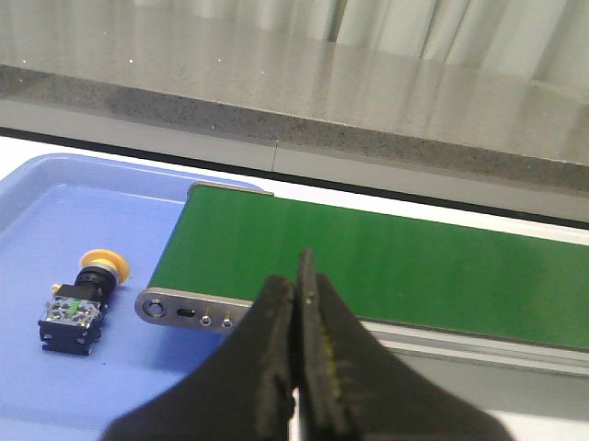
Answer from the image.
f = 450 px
Input: Camera-wise, the blue tray at pixel [56, 211] or the point at [108, 418], which is closer?
Output: the point at [108, 418]
Input: How far is it from the green conveyor belt at pixel [369, 266] over to the button at pixel [81, 304]? No need to be exact.
Output: about 22 centimetres
Input: Is the camera closer to the green conveyor belt at pixel [369, 266] than to the point at [448, 131]?
Output: yes
Input: What is the direct line distance between the point at [84, 165] and the blue tray at pixel [56, 211]? No need to be exact.
Output: about 6 centimetres
Input: From the viewpoint of this shot, is the button at pixel [81, 304] under 10 centimetres away?
Output: no
Input: Figure out whether the point at [84, 165] or the point at [444, 144] is nearer the camera.
Output: the point at [84, 165]
Input: Where along the depth axis is the point at [113, 119], counting from the camera? No need to be exact.
Output: about 58 centimetres
Input: Depth order question: does the point at [14, 129] come after the point at [50, 210] going away from the camera?
Output: yes
